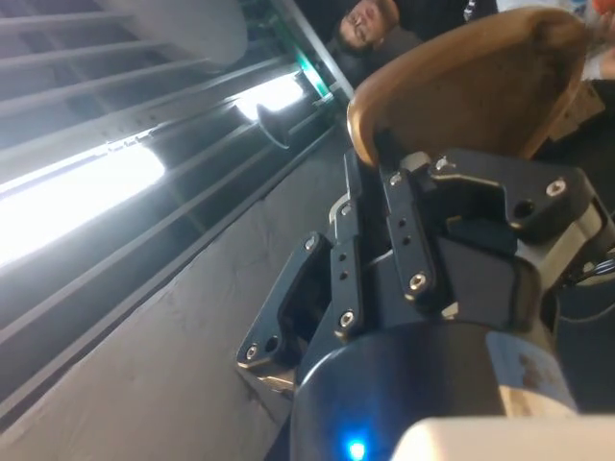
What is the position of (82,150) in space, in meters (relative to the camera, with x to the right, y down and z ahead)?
(-0.810, -0.323, 2.099)

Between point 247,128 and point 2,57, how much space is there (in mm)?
1226

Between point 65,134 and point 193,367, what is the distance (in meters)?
0.931

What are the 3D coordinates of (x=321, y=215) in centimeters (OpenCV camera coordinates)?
(6.6, -14.0, 321.4)

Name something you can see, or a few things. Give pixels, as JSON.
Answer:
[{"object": "person", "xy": [370, 24]}, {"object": "brown cup", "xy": [470, 86]}]

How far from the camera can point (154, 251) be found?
2241 millimetres

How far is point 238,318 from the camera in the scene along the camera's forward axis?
229.9 centimetres

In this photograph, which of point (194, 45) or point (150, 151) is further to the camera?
point (194, 45)

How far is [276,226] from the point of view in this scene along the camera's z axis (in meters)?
2.822

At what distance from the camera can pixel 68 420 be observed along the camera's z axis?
160.1cm

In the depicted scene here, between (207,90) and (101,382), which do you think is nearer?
(101,382)

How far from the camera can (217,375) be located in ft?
6.808

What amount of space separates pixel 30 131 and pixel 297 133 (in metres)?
1.704

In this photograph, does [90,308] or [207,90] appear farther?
[207,90]

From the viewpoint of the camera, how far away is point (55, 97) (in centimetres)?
215.6

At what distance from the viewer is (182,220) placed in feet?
8.003

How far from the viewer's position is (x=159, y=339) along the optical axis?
1.956 meters

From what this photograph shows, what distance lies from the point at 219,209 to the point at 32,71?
2.994 feet
